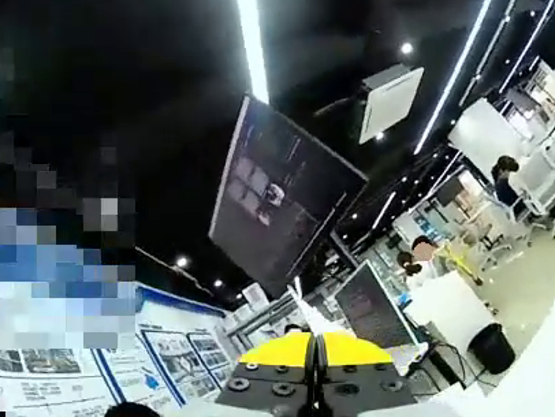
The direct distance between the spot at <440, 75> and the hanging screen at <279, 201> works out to 437 centimetres.
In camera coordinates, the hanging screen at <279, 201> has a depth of 75 centimetres.
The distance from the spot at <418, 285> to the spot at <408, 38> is 277 centimetres.
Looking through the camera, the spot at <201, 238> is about 372 centimetres away.
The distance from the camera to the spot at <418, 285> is 247 centimetres.
